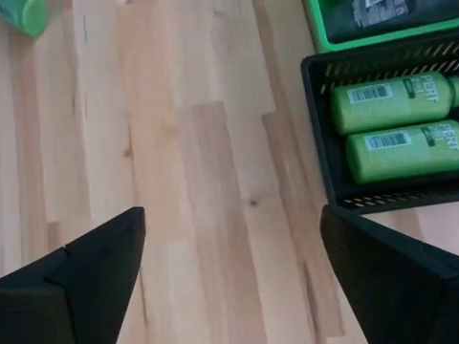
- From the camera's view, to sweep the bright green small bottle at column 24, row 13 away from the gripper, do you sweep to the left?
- yes
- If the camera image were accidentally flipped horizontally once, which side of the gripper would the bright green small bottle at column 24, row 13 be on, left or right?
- right
